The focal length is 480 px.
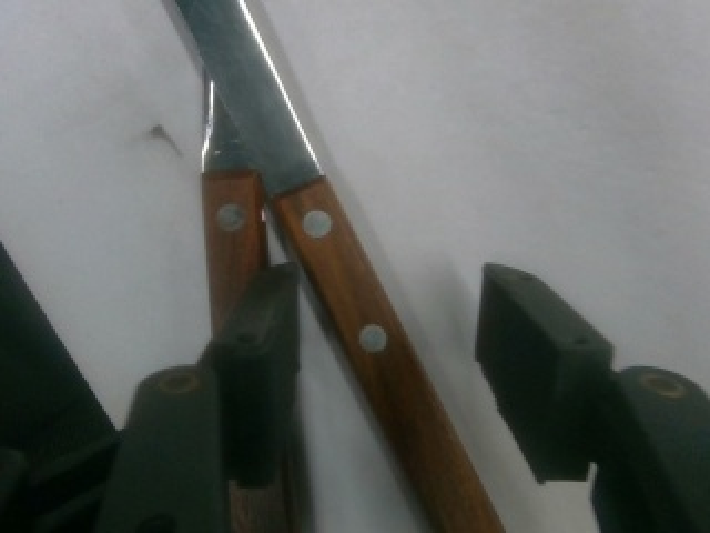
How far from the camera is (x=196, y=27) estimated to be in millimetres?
112

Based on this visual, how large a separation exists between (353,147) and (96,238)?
66 mm

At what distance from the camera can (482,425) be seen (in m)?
0.121

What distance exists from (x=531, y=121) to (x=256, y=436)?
0.317ft

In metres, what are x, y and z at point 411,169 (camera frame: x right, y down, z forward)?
(0.014, -0.024, 0.118)

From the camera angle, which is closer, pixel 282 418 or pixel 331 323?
pixel 282 418

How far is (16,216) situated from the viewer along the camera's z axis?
0.114m

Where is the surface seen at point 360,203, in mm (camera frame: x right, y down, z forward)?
(1, -15, 118)

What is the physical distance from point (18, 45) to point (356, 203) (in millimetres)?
89

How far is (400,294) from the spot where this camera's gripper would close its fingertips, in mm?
8

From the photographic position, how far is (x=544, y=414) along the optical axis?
0.072m

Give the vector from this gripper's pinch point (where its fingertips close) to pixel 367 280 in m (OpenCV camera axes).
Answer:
(-0.004, -0.003, 0.000)

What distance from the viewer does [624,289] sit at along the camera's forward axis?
0.122 m

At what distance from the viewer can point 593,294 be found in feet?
0.398

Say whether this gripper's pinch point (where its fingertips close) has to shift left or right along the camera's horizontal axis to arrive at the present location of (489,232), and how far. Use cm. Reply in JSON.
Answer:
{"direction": "right", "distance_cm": 2.6}

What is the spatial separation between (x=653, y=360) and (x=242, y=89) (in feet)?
0.398

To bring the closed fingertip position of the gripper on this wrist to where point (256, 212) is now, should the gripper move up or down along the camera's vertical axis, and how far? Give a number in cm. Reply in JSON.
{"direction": "up", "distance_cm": 1.9}

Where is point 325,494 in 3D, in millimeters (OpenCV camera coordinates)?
(-8, 57, 120)

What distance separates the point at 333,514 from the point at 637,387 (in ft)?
0.274

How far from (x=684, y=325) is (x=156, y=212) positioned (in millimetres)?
134

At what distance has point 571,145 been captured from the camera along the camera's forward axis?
120 mm

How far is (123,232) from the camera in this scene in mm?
115

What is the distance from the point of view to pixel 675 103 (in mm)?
121

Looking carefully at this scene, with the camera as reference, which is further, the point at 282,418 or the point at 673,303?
the point at 673,303
